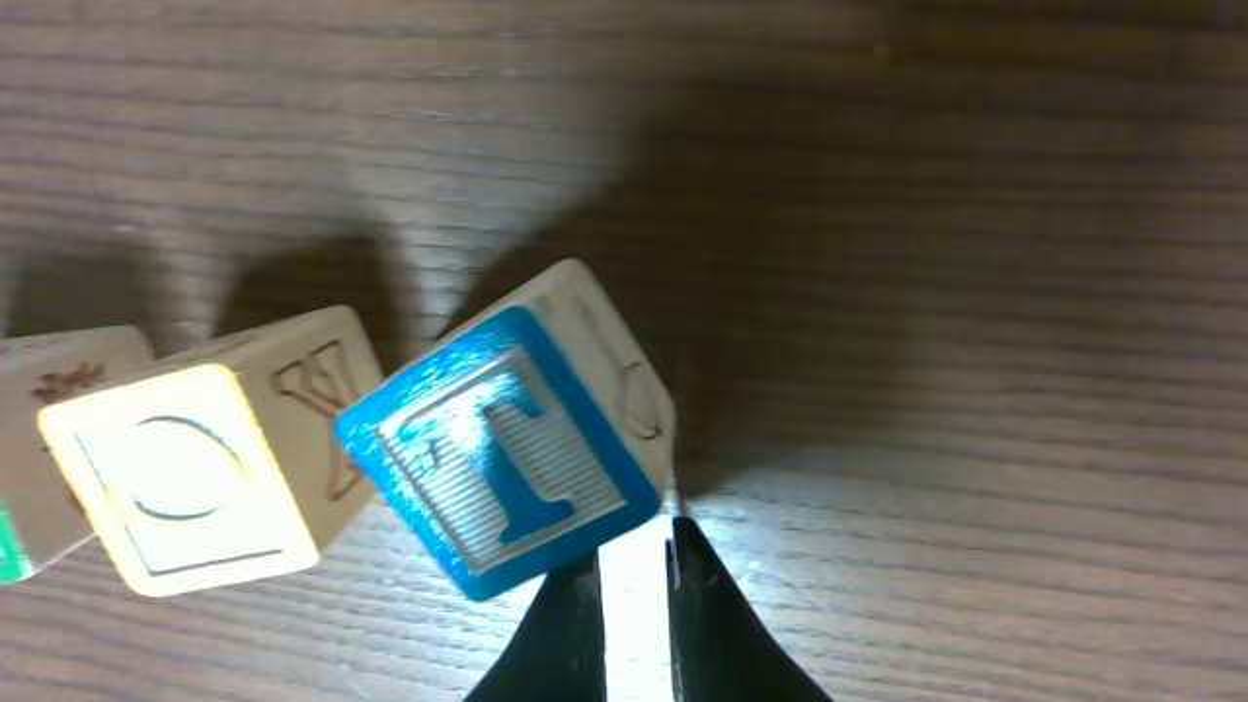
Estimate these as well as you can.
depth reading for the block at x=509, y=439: 72 millimeters
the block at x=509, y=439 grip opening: 40 millimeters
